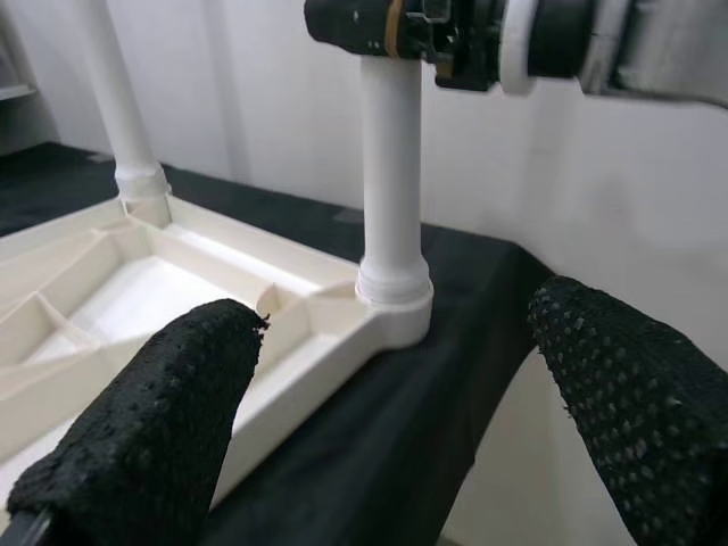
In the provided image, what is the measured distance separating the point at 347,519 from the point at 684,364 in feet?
0.706

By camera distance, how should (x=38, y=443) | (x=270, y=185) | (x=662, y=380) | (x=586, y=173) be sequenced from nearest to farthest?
(x=662, y=380)
(x=38, y=443)
(x=586, y=173)
(x=270, y=185)

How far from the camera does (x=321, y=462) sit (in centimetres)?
26.8

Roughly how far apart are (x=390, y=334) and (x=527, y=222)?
22.4cm

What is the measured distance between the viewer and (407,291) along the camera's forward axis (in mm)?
327

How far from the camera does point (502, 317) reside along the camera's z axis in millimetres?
408

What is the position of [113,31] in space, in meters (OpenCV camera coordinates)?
(-0.251, -0.237, 0.458)

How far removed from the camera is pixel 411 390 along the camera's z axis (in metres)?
0.315

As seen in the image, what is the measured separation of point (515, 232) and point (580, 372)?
0.426 metres

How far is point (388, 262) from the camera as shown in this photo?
1.071ft

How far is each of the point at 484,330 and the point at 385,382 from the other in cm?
10.4

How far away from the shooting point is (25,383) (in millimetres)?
277

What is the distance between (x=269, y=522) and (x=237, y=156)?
21.03 inches

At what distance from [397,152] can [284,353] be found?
0.532 feet

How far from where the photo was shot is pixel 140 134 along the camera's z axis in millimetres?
501

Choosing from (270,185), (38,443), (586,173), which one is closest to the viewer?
(38,443)

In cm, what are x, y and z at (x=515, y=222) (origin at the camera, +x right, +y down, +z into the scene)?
(15.6, -5.1, 48.5)

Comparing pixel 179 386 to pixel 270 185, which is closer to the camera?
pixel 179 386

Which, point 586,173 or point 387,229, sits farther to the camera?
point 586,173

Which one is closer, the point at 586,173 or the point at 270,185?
the point at 586,173

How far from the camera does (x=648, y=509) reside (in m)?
0.066

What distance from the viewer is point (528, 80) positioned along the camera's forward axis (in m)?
0.207

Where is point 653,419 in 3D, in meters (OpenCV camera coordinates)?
(0.041, 0.021, 0.066)
